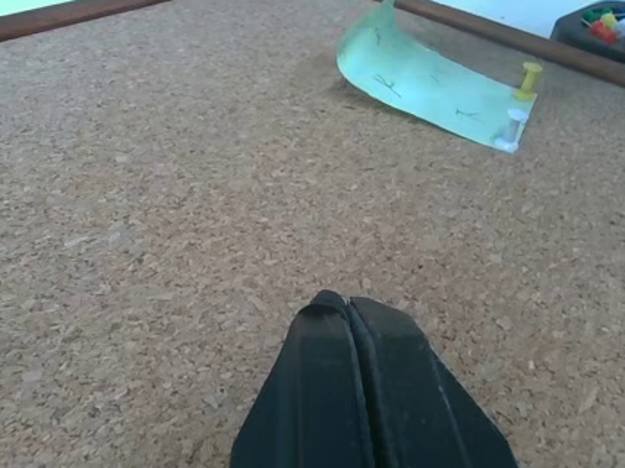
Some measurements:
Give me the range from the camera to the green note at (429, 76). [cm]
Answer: 22.0 centimeters.
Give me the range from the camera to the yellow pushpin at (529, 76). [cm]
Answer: 21.4 centimeters.
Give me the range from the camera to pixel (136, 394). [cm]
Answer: 10.2 centimeters.
